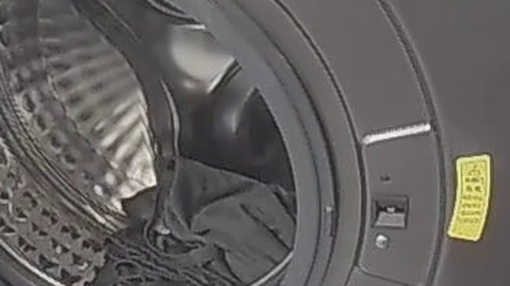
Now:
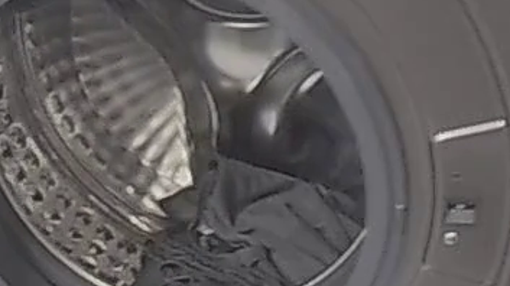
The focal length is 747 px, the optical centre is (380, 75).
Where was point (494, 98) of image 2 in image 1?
[420, 102]
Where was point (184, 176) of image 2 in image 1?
[149, 177]
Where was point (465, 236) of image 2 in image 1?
[396, 239]
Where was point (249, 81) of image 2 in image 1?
[210, 82]
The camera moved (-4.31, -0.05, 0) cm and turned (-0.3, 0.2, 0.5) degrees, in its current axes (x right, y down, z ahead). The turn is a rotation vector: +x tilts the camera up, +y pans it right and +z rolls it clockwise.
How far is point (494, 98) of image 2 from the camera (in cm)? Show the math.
Match in image 1: (420, 102)
Lens distortion: small
With the camera's turn undone = (420, 102) rotated by (0.3, -0.2, -0.5) degrees = (418, 98)
Shift in x = 418 − 494 = -76 px
Pixels from centre = 418 − 380 = 38 px
Depth = (focal length × move right − pixels from centre × move ahead) ÷ shift = (747 × (-4.31) − 38 × 0) ÷ (-76) = (-3219.57 − 0) ÷ (-76) = -3219.57 ÷ (-76) = 42.4 cm
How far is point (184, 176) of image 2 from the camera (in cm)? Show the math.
Match in image 1: (149, 177)
Lens distortion: too large to triangulate
Depth ≈ 74.8 cm
